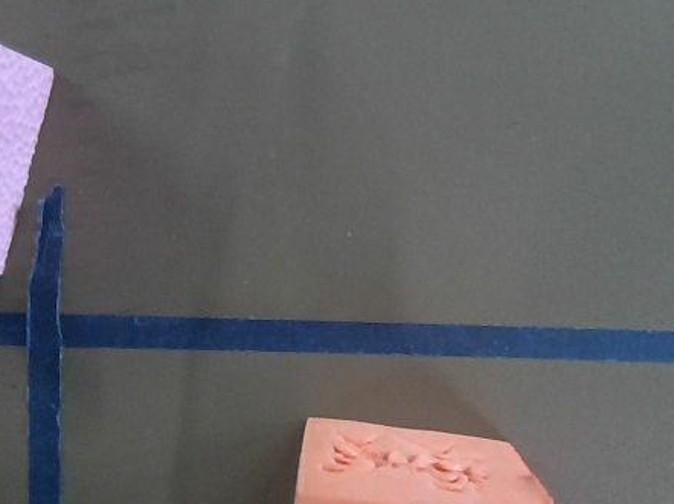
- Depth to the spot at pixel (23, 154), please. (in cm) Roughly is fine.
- Roughly 20 centimeters
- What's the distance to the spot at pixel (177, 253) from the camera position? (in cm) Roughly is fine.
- Roughly 21 centimeters
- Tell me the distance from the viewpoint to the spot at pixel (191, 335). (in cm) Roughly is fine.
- Roughly 21 centimeters
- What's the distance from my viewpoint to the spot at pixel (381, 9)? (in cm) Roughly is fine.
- Roughly 20 centimeters
